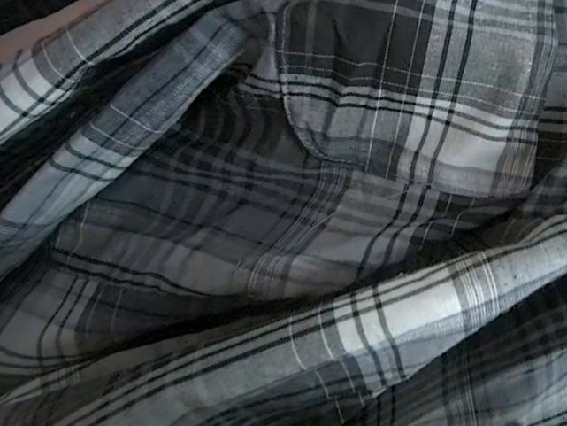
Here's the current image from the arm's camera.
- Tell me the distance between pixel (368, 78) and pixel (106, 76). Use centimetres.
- 11.2 cm
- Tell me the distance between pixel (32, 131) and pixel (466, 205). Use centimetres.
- 18.9 cm
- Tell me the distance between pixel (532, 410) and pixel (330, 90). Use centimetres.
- 19.0 cm
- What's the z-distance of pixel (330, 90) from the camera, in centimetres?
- 25.4 cm
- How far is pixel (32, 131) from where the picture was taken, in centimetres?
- 30.2 cm
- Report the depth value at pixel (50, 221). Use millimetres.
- 325 mm
